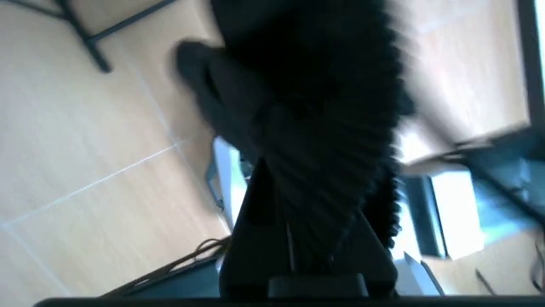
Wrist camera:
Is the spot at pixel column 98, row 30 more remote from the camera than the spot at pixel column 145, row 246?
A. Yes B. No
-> B. No
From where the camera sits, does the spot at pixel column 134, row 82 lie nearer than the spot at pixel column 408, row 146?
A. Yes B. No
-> A. Yes
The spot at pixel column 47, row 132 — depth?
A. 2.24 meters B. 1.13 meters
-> B. 1.13 meters
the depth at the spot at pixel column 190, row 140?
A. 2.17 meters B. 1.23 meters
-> B. 1.23 meters
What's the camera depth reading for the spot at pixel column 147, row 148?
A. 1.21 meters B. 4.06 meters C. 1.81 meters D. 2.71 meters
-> A. 1.21 meters
